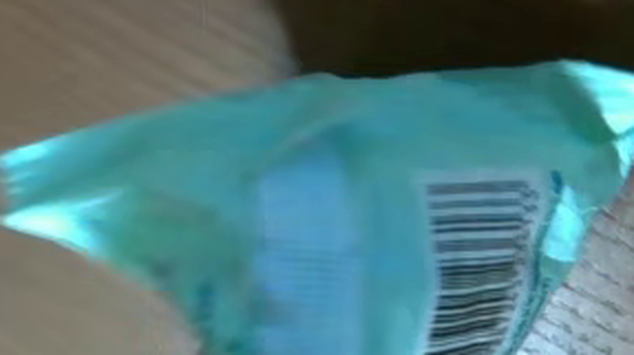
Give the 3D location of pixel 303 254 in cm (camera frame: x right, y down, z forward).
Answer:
(-0.2, 0.9, 8.5)

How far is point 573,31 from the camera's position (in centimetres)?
10.6

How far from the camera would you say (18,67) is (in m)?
0.149

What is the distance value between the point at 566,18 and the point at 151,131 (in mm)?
60

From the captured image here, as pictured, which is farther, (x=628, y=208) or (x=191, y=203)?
(x=628, y=208)

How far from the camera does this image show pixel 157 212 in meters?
0.090

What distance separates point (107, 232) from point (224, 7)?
0.169 ft

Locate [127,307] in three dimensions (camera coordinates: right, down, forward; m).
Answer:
(-0.043, 0.030, 0.159)

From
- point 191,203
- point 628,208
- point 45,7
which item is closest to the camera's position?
point 191,203

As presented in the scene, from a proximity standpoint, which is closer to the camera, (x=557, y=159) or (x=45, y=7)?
(x=557, y=159)

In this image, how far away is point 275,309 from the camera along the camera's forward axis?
0.085 m

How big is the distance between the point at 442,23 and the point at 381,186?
1.43 inches

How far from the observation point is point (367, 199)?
87 millimetres

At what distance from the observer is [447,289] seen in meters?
0.092

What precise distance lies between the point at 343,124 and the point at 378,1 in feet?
0.100

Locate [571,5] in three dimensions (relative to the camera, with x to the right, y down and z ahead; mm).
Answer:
(35, -23, 106)

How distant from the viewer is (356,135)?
0.304 feet

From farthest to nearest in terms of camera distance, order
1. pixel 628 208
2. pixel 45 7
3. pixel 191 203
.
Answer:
pixel 45 7 → pixel 628 208 → pixel 191 203

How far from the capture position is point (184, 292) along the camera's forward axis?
0.288 feet

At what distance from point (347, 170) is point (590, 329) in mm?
57

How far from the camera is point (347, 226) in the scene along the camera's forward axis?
8.6cm

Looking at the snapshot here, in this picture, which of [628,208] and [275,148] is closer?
[275,148]

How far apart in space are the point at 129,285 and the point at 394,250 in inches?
3.41
